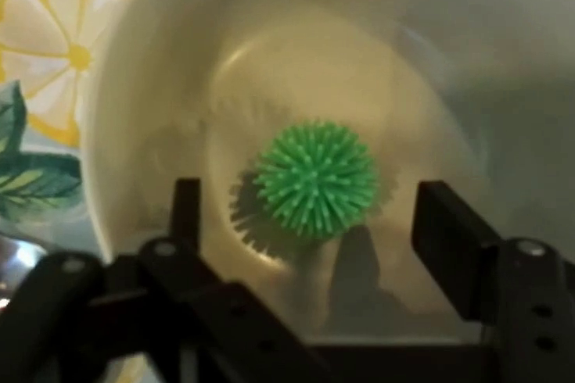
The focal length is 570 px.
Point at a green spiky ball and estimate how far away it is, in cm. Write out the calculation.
Position in the image: (318, 175)
Edges: (288, 128), (344, 230)
Apparent size = √((344 − 288)² + (230 − 128)²) = 116 px
True size ≈ 3.7 cm
Distance from the camera = focal length × true size ÷ apparent size = 570 × 3.7 ÷ 116 = 18.2 cm
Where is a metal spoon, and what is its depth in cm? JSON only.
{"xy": [8, 253], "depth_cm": 19.7}
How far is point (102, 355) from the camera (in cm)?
11.6
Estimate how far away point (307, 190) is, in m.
0.178
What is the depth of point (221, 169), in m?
0.206
